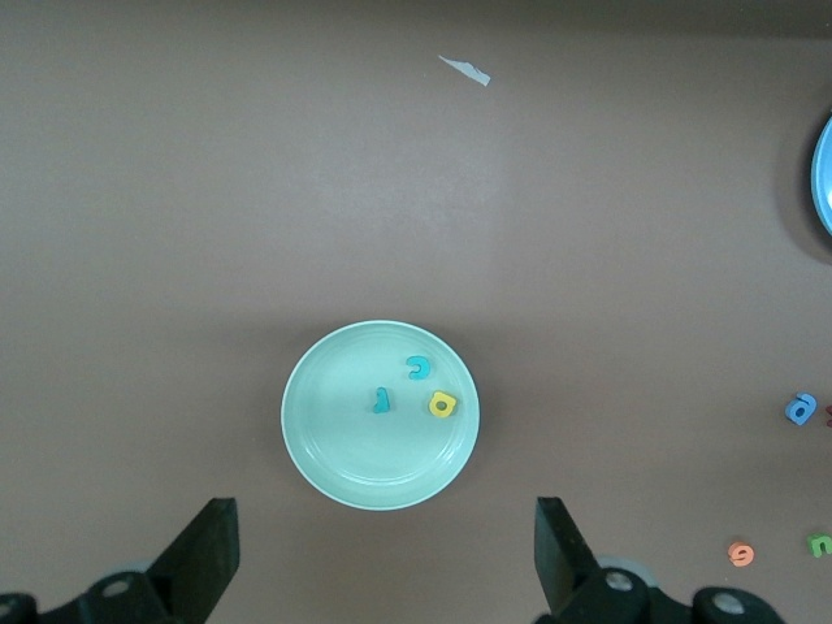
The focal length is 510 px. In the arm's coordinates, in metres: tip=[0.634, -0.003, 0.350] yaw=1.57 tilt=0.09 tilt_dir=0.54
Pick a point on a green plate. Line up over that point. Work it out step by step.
Green plate: pixel (325, 455)
Going straight down, the gripper lands at: (394, 327)
Offset right in the picture: about -0.075 m
Offset up in the picture: about -0.135 m
Picture right, in the arm's axes = (cos(yaw), sin(yaw)) = (cos(1.57), sin(1.57)) = (0.001, 1.000)
Picture up, in the arm's axes = (-sin(yaw), cos(yaw)) = (-1.000, 0.001)
Move = offset right * picture right + offset up * picture up = -0.075 * (0.001, 1.000) + (-0.135) * (-1.000, 0.001) = (0.135, -0.075) m
Target = tip + move = (0.634, -0.003) + (0.135, -0.075) = (0.769, -0.078) m
Length of the move = sqrt(0.135^2 + (-0.075)^2) = 0.154 m
Lined up before the move (within 0.02 m)? 0.154 >= 0.02, so no
